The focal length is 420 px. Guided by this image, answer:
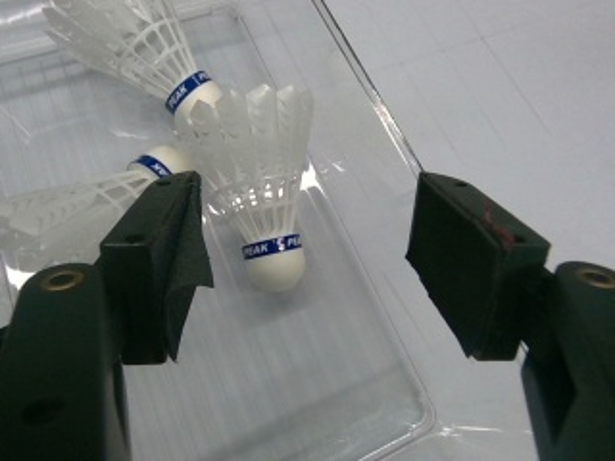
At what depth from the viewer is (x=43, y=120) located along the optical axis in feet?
0.667

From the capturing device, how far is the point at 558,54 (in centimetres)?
27.0

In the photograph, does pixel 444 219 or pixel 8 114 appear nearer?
pixel 444 219

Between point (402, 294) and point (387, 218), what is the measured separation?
3.9 centimetres

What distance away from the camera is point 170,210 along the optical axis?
0.289ft

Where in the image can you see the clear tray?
[379,365]

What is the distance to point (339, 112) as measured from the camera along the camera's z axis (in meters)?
0.231

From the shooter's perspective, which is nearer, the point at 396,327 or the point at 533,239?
the point at 533,239

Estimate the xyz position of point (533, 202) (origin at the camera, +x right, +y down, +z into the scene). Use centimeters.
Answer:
(12.2, -1.5, 23.1)

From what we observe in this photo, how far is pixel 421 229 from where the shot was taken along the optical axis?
107mm

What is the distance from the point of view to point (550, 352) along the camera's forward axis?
0.244 ft

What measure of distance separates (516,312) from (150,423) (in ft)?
0.485

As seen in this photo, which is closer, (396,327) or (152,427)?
(152,427)

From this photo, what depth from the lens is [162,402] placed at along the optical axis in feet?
0.558

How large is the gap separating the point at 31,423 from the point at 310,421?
0.145 m

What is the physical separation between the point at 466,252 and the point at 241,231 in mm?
102

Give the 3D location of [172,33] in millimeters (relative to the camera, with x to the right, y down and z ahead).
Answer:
(-60, -88, 182)

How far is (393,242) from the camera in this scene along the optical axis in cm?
21.0
